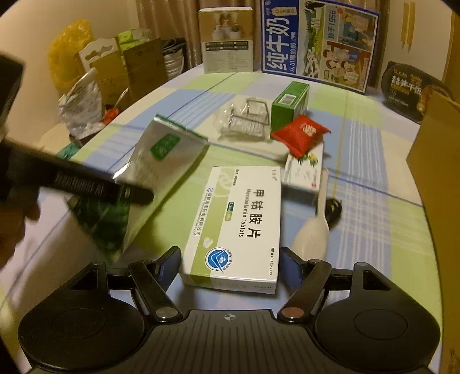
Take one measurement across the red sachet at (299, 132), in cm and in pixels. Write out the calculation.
Actual size: about 3.7 cm
Opposite edges: (290, 122), (312, 147)
Size in the image = sqrt((312 - 290)^2 + (147 - 122)^2) = 33 px
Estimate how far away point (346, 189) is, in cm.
22.1
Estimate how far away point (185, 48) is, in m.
1.208
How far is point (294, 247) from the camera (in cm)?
17.3
